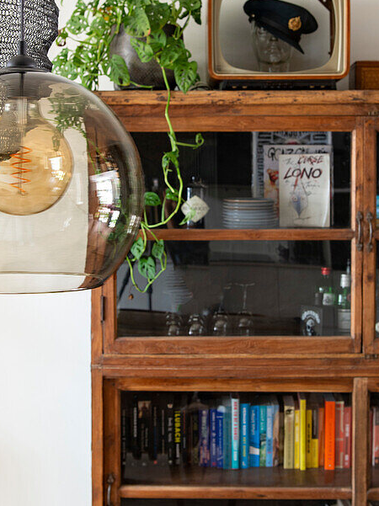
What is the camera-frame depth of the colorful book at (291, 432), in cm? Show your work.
Edges: (290, 395), (290, 468)
True span across the line of sight ≈ 22.2 cm
Apparent span = 468 - 395 = 73 px
Focal length ≈ 670 px
Depth = focal length · true span / apparent span = 670 · 22.2 / 73 = 203.8 cm
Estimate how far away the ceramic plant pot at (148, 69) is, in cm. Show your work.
Edges: (114, 35), (174, 88)
True span across the line of sight ≈ 23.4 cm
Apparent span = √((174 - 114)² + (88 - 35)²) = 80 px
Depth = focal length · true span / apparent span = 670 · 23.4 / 80 = 196.0 cm
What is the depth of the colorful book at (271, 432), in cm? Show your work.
Edges: (272, 398), (272, 466)
True span across the line of sight ≈ 20.9 cm
Apparent span = 466 - 398 = 68 px
Depth = focal length · true span / apparent span = 670 · 20.9 / 68 = 205.9 cm
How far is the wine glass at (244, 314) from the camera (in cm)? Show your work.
Edges: (245, 283), (245, 336)
True span across the line of sight ≈ 15.7 cm
Apparent span = 336 - 283 = 53 px
Depth = focal length · true span / apparent span = 670 · 15.7 / 53 = 198.5 cm
